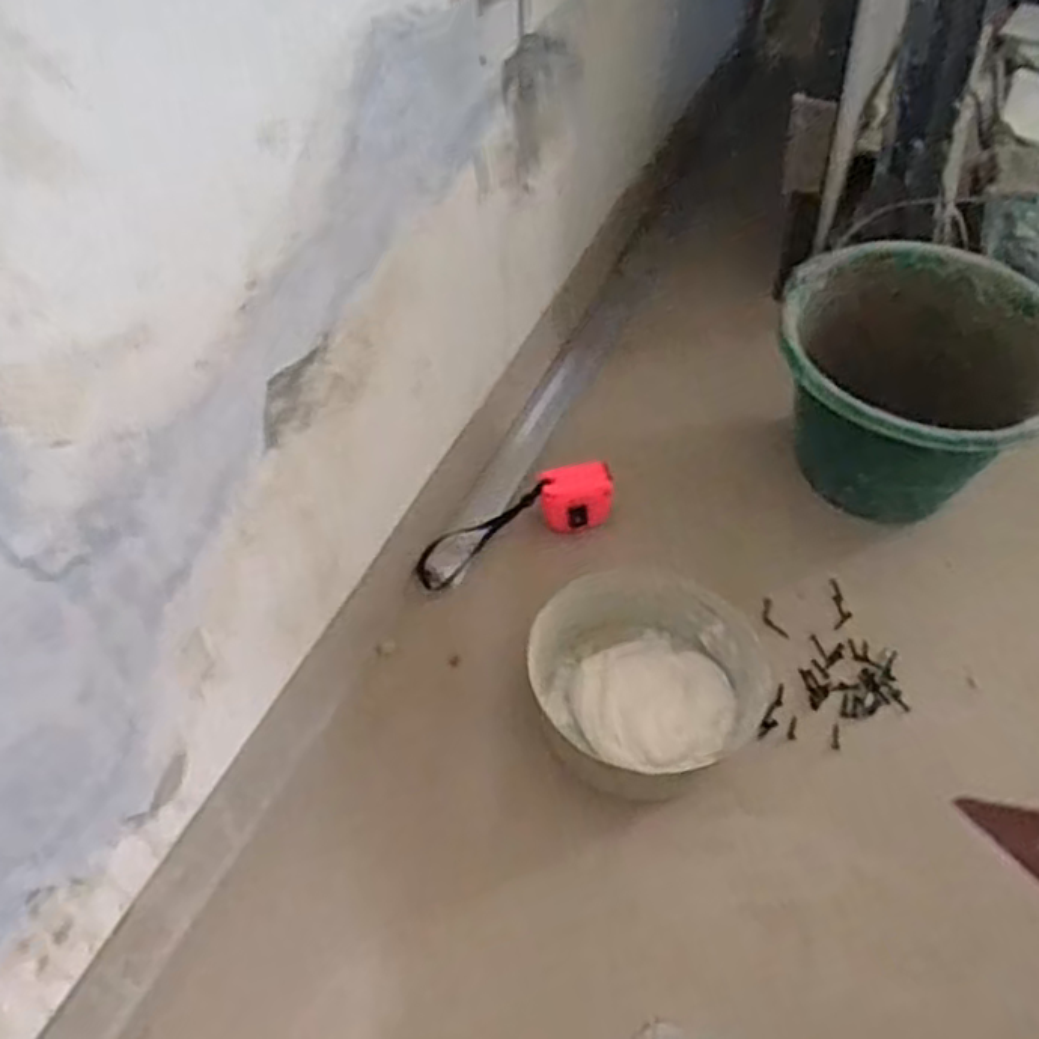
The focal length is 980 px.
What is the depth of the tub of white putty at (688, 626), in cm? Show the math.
Opposite edges: (529, 685), (772, 685)
Physical size ≈ 20.4 cm
Apparent size = 772 − 529 = 243 px
Distance from the camera = focal length × physical size / apparent size = 980 × 20.4 / 243 = 82.3 cm
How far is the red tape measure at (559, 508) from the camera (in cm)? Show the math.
Opposite edges: (415, 564), (613, 482)
Physical size ≈ 20.5 cm
Apparent size = √((613 − 415)² + (564 − 482)²) = 214 px
Distance from the camera = focal length × physical size / apparent size = 980 × 20.5 / 214 = 93.9 cm
